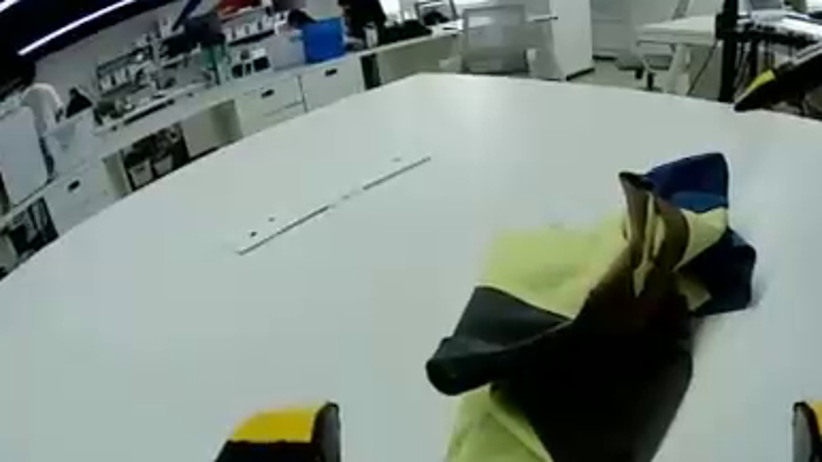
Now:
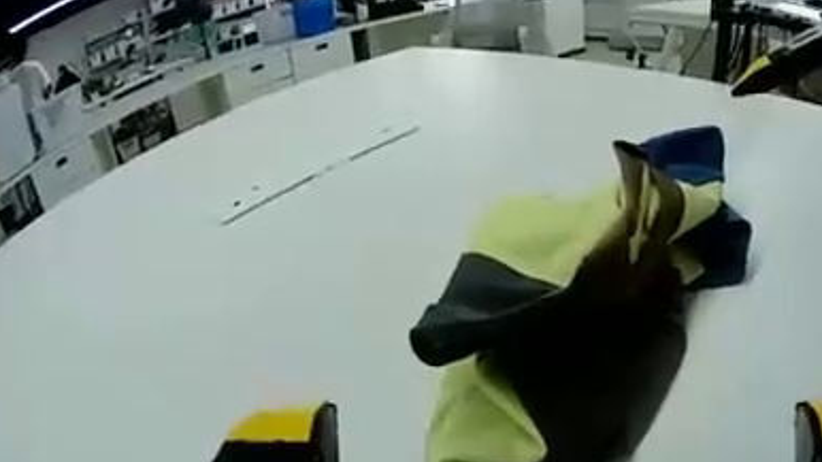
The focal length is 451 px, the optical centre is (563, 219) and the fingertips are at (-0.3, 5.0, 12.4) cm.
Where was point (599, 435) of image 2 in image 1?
[608, 459]
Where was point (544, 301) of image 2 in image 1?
[555, 333]
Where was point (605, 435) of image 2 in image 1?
[614, 459]
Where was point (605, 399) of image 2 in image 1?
[614, 424]
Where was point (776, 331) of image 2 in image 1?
[781, 352]
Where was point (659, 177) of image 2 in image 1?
[664, 207]
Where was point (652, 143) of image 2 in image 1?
[657, 173]
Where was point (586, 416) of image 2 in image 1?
[595, 441]
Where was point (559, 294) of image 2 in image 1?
[568, 326]
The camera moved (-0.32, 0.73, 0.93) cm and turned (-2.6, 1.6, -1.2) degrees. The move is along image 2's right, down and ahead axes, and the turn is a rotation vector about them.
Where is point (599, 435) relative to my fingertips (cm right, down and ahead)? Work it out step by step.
In image 1: (608, 459)
Lens distortion: too large to triangulate
Depth ≈ 19.3 cm
Right of the camera ≈ 1.7 cm
Down from the camera ≈ 10.1 cm
Offset = (right, down, depth) - fingertips = (1.7, 10.1, 19.3) - (-0.3, 5.0, 12.4) = (2.0, 5.1, 6.9) cm
Between the fingers? no
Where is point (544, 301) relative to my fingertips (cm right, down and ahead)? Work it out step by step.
In image 1: (555, 333)
Lens distortion: too large to triangulate
Depth ≈ 20.0 cm
Right of the camera = (x - centre x) × depth / focal length = (544 - 563) × 20.0 / 451 = -0.8 cm
Down from the camera = (y - centre y) × depth / focal length = (301 - 219) × 20.0 / 451 = 3.6 cm
Offset = (right, down, depth) - fingertips = (-0.8, 3.6, 20.0) - (-0.3, 5.0, 12.4) = (-0.5, -1.4, 7.6) cm
Between the fingers? no
